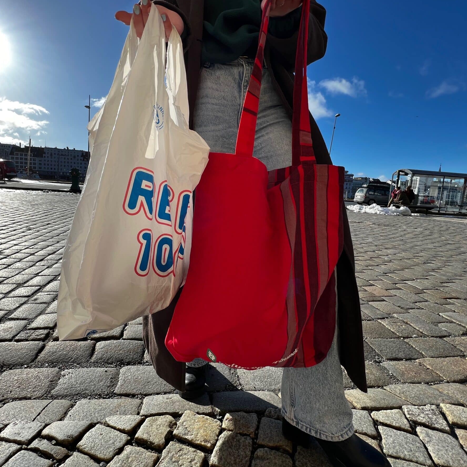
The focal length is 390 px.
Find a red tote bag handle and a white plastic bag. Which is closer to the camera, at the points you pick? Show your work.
Red tote bag handle: at (298, 97), depth ≈ 76.3 cm
White plastic bag: at (132, 193), depth ≈ 65.8 cm
Compare the depths: 65.8 < 76.3
Closer to the camera: white plastic bag
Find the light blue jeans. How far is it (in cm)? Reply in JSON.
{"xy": [274, 149], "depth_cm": 90.1}
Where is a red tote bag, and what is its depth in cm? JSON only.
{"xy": [262, 246], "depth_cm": 69.4}
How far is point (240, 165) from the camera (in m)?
0.715
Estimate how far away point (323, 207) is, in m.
0.708
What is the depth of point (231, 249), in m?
0.681
